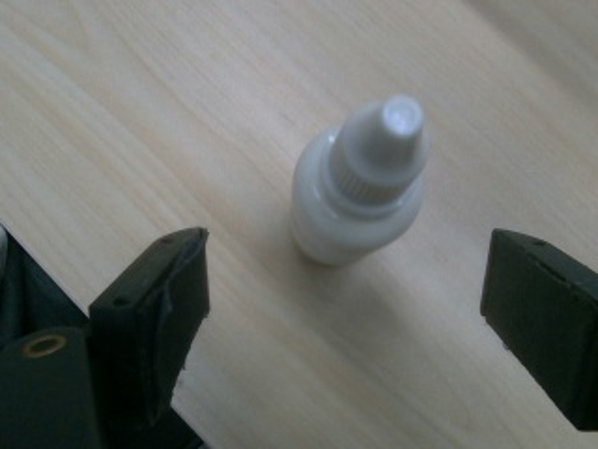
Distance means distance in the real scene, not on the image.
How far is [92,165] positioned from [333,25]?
103mm

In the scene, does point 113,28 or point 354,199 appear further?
point 113,28

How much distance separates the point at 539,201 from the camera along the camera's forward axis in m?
0.15

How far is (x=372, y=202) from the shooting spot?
0.08 meters

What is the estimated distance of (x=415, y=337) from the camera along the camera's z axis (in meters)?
0.14

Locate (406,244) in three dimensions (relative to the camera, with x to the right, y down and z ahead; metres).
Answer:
(0.038, 0.007, 0.142)

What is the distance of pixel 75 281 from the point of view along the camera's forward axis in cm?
13.5

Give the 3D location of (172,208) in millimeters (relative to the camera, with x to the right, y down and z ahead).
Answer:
(-43, -5, 141)

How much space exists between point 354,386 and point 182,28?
5.60 inches

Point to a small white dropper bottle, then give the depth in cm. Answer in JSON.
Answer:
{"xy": [359, 188], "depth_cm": 7.4}

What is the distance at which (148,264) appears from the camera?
0.08 metres

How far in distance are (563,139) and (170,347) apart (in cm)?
15.6

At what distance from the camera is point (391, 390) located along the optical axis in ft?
0.44

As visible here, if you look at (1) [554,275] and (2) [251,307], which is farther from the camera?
(2) [251,307]

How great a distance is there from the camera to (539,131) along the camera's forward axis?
15.2 centimetres

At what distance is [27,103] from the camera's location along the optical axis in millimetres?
145

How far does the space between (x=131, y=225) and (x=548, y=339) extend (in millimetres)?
124
